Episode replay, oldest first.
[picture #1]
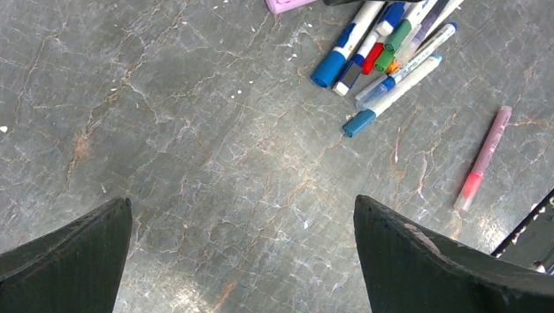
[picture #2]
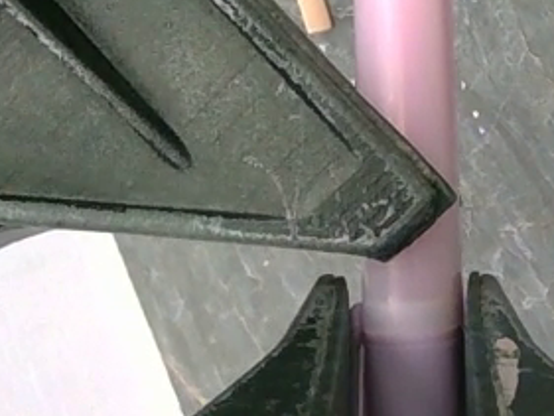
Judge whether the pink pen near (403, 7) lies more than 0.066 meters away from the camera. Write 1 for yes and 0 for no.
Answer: 1
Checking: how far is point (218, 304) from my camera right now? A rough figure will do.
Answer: 0.59 meters
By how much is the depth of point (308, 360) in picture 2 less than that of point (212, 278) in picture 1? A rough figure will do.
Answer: 0.21 meters
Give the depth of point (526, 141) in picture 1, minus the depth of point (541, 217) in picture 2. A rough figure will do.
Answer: 0.09 meters
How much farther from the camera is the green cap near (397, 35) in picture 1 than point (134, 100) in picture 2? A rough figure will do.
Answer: 0.23 meters
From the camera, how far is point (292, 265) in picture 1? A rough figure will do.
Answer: 0.34 meters
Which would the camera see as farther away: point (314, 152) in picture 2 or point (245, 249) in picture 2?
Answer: point (245, 249) in picture 2
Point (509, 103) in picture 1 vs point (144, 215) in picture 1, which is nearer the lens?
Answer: point (144, 215) in picture 1
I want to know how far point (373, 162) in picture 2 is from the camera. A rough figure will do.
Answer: 0.12 meters
